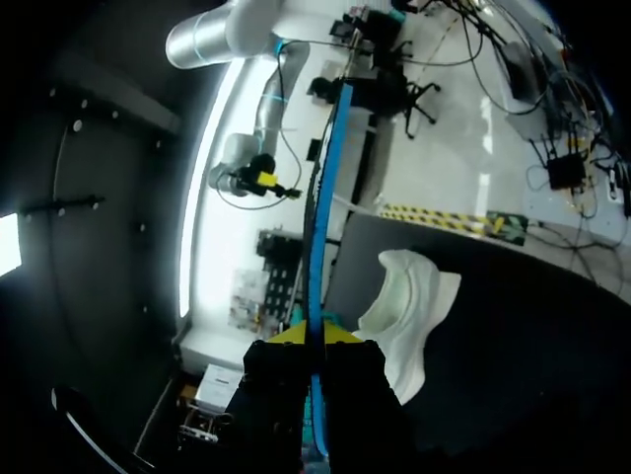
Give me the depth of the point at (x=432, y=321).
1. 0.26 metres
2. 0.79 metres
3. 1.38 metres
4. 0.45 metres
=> 1
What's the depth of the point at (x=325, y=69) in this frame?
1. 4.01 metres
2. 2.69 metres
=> 2
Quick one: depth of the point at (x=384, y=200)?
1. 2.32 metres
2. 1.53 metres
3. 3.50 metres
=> 1
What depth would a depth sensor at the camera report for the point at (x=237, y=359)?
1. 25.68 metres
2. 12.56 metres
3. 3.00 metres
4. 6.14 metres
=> 3
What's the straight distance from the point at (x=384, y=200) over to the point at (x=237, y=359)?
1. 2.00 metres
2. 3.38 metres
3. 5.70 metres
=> 2
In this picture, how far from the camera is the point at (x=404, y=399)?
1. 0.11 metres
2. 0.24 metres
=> 2
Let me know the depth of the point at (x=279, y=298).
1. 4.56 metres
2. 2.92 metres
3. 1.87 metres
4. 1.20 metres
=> 2
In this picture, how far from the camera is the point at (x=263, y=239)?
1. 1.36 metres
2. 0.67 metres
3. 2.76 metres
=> 3
